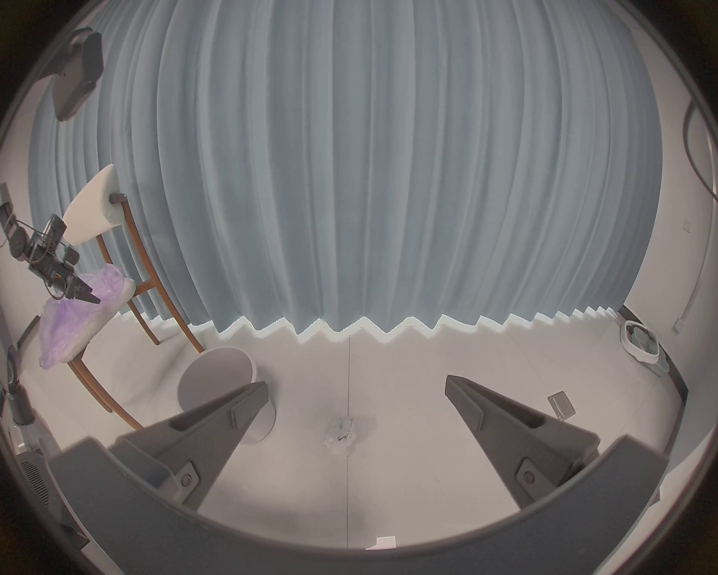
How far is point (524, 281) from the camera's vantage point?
0.652m

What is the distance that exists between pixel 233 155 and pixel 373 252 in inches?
22.03

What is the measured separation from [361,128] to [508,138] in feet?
1.437

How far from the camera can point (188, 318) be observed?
2.502 feet

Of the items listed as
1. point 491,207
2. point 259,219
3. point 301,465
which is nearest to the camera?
point 301,465

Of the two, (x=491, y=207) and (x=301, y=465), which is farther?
(x=491, y=207)

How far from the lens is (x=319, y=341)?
31.56 inches

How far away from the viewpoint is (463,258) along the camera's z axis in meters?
0.630

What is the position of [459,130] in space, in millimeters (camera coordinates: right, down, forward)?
(287, -448, 411)

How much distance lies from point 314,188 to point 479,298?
2.436 ft

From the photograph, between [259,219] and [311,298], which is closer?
[259,219]

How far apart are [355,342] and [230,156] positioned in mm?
810

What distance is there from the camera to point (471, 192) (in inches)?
19.41

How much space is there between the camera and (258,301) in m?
0.757

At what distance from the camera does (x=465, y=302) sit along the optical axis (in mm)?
743

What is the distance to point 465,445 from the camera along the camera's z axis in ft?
1.362

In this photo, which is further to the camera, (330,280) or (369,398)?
(330,280)

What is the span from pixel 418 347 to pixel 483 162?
2.258 feet

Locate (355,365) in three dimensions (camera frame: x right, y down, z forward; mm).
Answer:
(-10, 281, 702)

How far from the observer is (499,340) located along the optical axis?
0.732 m

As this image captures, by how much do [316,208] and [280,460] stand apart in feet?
2.466

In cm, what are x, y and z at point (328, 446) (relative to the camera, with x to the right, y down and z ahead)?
(-8.2, 43.2, 44.6)

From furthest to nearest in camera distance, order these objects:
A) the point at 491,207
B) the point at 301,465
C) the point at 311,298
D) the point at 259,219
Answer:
the point at 311,298 > the point at 259,219 > the point at 491,207 > the point at 301,465
